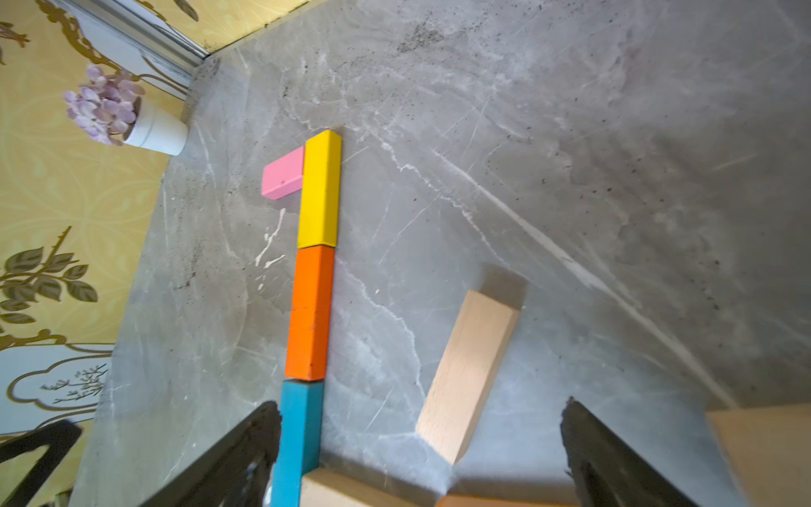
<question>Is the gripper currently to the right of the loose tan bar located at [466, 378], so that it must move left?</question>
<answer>no</answer>
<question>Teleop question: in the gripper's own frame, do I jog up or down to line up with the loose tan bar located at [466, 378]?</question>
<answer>down</answer>
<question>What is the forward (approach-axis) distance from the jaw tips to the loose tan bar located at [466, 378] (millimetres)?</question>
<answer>approx. 38 millimetres</answer>
